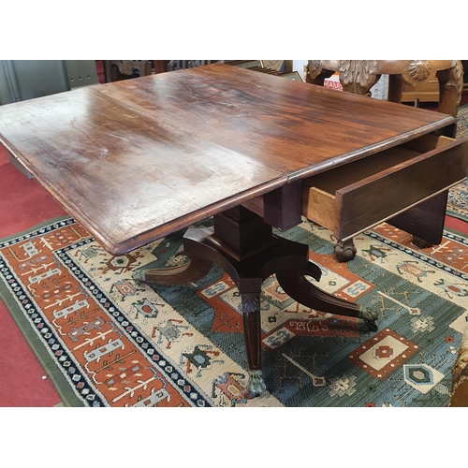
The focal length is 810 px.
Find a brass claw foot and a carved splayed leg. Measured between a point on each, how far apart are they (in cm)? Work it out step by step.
Brass claw foot: pixel (255, 385), depth: about 224.8 cm
Carved splayed leg: pixel (253, 343), depth: about 225.0 cm
Difference in the image plane: about 11.4 cm
Depth difference = 225.0 - 224.8 = 0.2 cm
Distance = sqrt(difference in the image plane^2 + depth difference^2) = sqrt(11.4^2 + 0.2^2) = 11.4 cm
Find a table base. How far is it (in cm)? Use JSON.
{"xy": [253, 269], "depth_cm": 228.2}
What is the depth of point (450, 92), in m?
2.729
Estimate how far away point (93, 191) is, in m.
1.877
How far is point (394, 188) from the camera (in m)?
1.968
